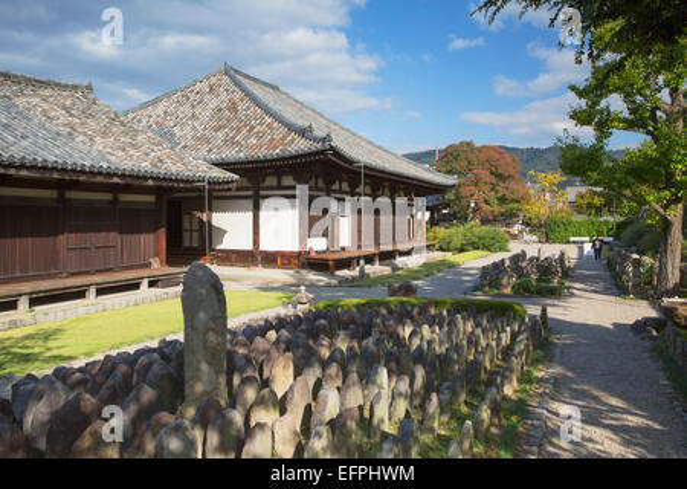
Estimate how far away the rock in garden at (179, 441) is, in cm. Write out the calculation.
Opposite edges: (154, 445), (199, 445)
True size ≈ 30.3 cm
Size in pixels = 199 − 154 = 45 px
Focal length ≈ 430 px
Depth = focal length × true size ÷ size in pixels = 430 × 30.3 ÷ 45 = 289.5 cm
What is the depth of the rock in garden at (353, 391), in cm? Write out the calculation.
Opposite edges: (350, 373), (352, 408)
True size ≈ 33.4 cm
Size in pixels = √((352 − 350)² + (408 − 373)²) = 35 px
Depth = focal length × true size ÷ size in pixels = 430 × 33.4 ÷ 35 = 410.3 cm
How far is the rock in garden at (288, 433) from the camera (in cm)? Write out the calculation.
Opposite edges: (285, 414), (287, 458)
True size ≈ 33.9 cm
Size in pixels = √((287 − 285)² + (458 − 414)²) = 44 px
Depth = focal length × true size ÷ size in pixels = 430 × 33.9 ÷ 44 = 331.3 cm
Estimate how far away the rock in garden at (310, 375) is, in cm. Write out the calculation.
Opposite edges: (315, 356), (312, 393)
True size ≈ 38.5 cm
Size in pixels = √((315 − 312)² + (393 − 356)²) = 37 px
Depth = focal length × true size ÷ size in pixels = 430 × 38.5 ÷ 37 = 447.4 cm
